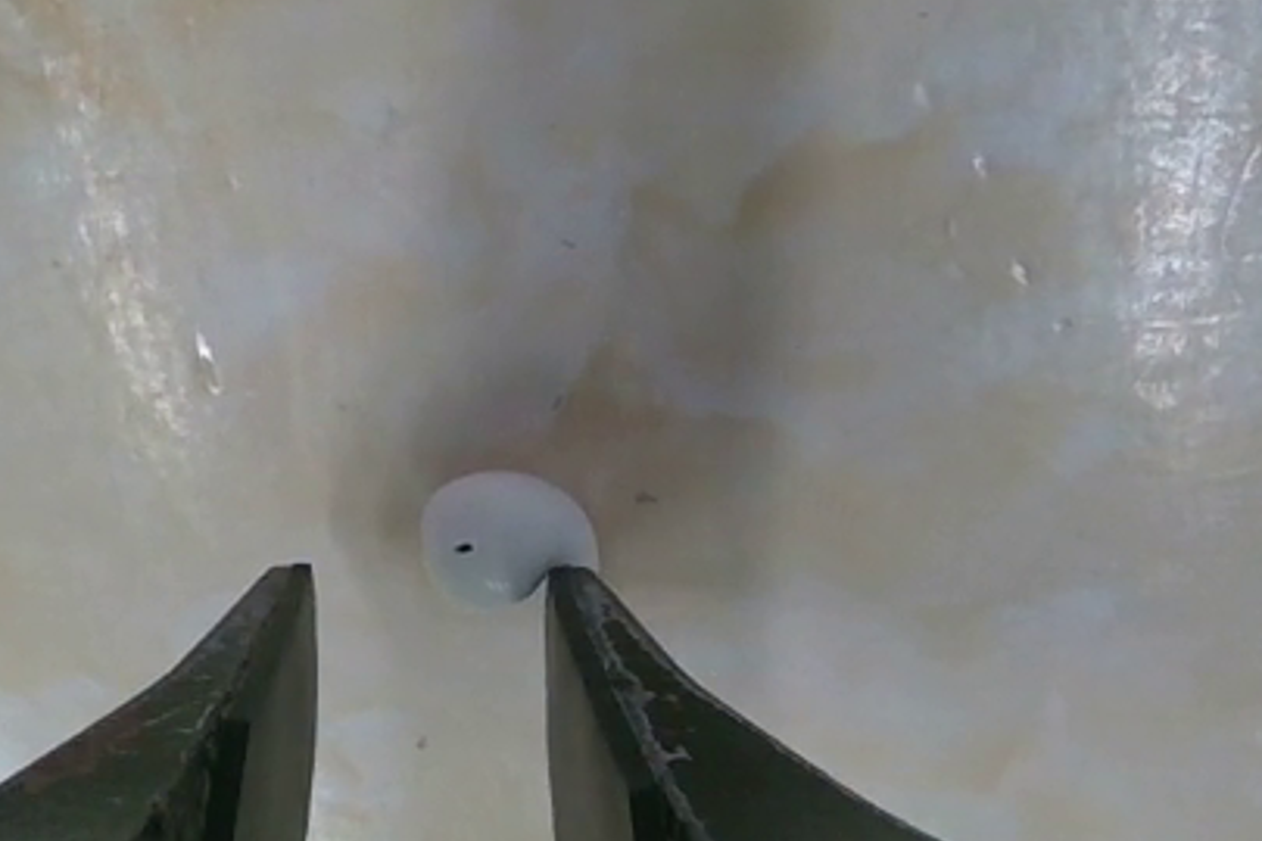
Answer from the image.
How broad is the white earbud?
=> 2.0 cm
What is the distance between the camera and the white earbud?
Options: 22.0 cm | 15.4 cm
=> 15.4 cm
